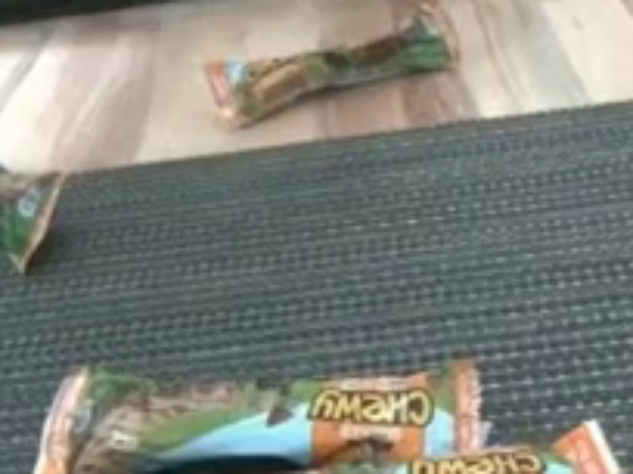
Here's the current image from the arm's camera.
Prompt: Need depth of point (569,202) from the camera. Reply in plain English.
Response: Point (569,202) appears at a camera distance of 400 mm.

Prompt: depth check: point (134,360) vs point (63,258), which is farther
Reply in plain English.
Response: Between point (134,360) and point (63,258), the object deeper in the scene is point (63,258).

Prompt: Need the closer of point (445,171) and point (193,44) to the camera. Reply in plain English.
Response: Of the two, point (445,171) and point (193,44), the one nearest the camera is point (445,171).

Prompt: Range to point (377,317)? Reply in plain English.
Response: The camera sees point (377,317) at a depth of 353 mm.

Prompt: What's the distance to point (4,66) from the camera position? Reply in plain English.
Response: In this image, the depth of point (4,66) is roughly 668 mm.

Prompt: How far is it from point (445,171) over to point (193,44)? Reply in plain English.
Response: Point (445,171) and point (193,44) are 260 mm apart.

